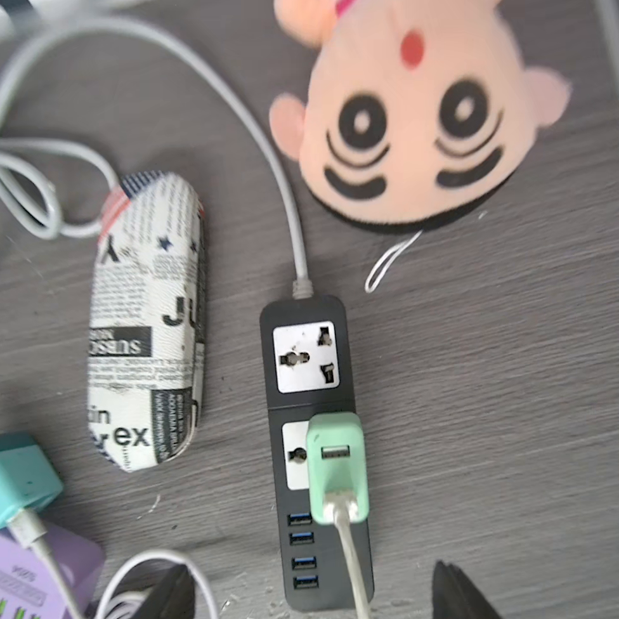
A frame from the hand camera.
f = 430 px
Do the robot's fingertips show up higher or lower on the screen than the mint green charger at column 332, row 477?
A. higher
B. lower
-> B
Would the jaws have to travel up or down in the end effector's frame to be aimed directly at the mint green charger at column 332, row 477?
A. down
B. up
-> A
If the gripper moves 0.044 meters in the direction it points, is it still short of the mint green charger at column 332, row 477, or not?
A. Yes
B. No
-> A
